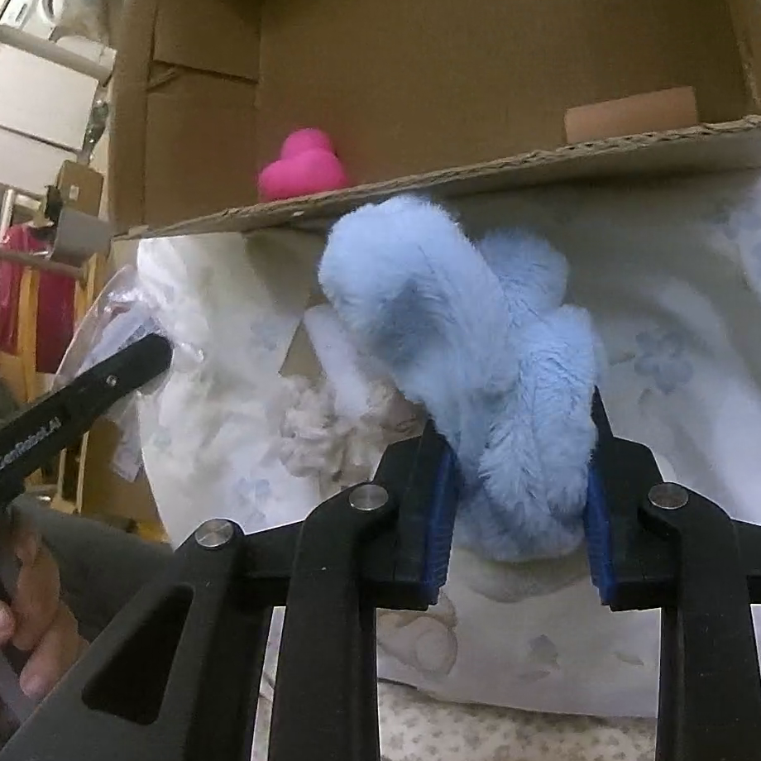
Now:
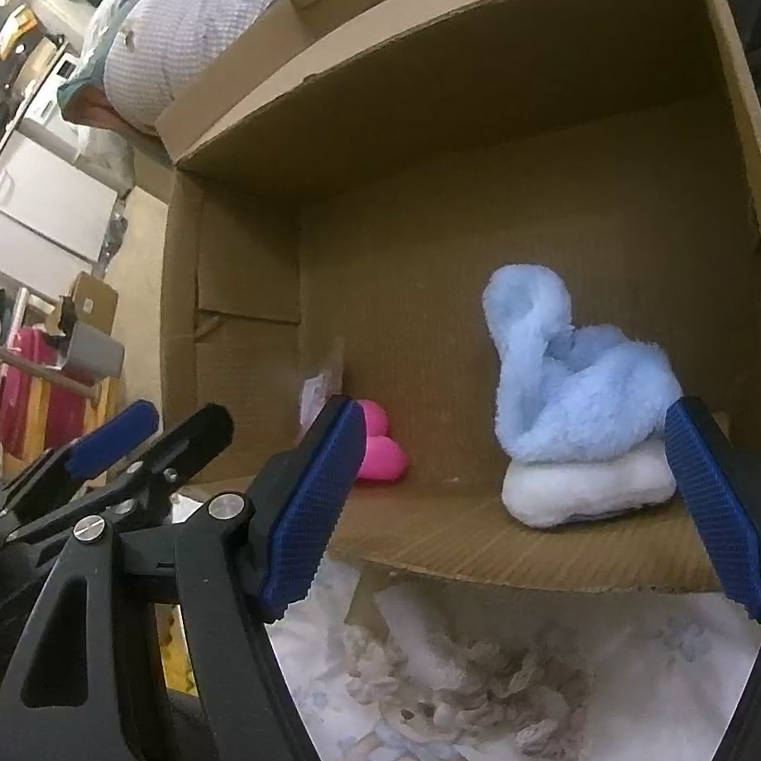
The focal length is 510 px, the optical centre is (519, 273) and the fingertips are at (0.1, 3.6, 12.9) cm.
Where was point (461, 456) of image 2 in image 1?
[408, 162]
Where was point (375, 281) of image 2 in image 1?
[334, 21]
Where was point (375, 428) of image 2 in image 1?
[320, 146]
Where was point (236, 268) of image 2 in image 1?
[196, 26]
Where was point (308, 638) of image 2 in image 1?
[251, 416]
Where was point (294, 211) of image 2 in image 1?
out of view
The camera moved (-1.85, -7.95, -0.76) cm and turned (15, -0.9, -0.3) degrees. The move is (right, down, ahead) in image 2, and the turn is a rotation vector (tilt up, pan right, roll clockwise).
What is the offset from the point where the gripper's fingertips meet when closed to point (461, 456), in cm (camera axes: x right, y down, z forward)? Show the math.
In image 1: (408, 162)
Lens distortion: too large to triangulate
Estimated depth ≈ 24.2 cm
Right of the camera ≈ -2.9 cm
Down from the camera ≈ 9.1 cm
From the fingertips = (right, down, depth) - fingertips = (-2.9, 9.1, 24.2) - (0.1, 3.6, 12.9) = (-3.0, 5.5, 11.3) cm
Between the fingers? no
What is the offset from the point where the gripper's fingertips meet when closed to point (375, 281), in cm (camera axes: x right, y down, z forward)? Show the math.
In image 1: (334, 21)
Lens distortion: too large to triangulate
Estimated depth ≈ 28.8 cm
Right of the camera ≈ -8.3 cm
Down from the camera ≈ 0.5 cm
From the fingertips = (right, down, depth) - fingertips = (-8.3, 0.5, 28.8) - (0.1, 3.6, 12.9) = (-8.4, -3.1, 15.9) cm
Between the fingers? no
